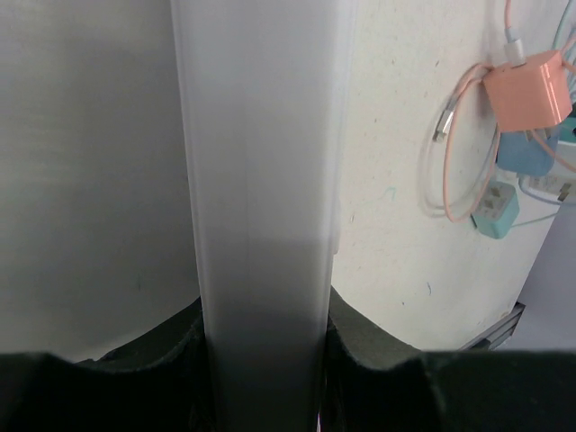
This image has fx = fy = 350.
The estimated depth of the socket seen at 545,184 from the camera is 406 millimeters.
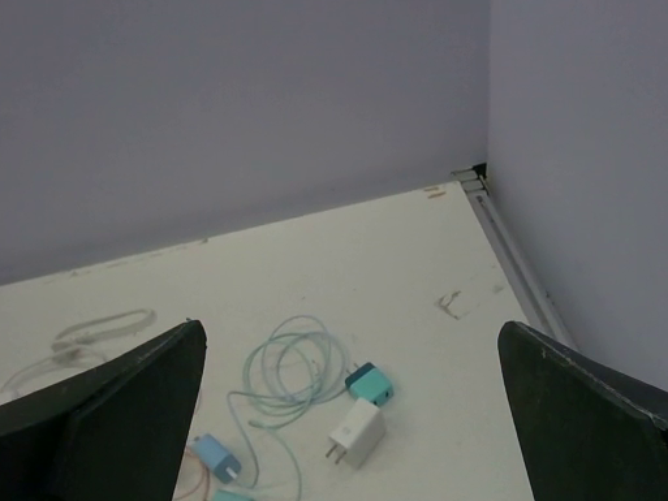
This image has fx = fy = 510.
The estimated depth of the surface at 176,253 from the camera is 875 millimeters.
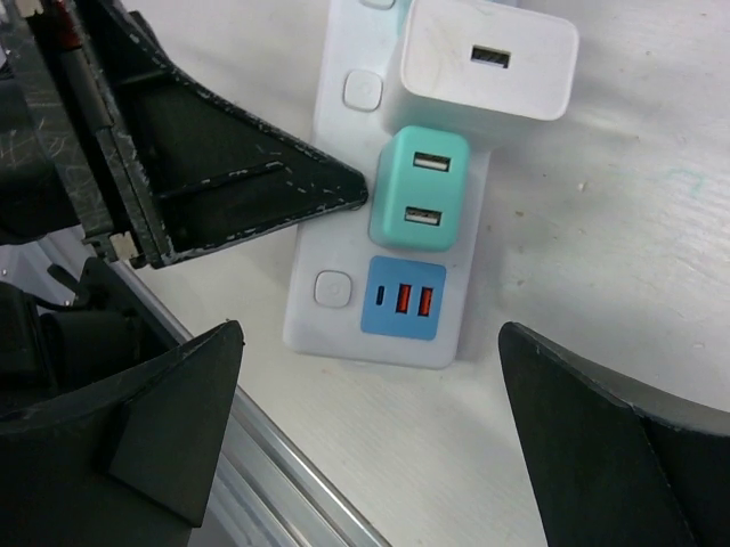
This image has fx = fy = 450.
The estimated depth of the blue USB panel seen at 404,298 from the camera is 189 millimeters.
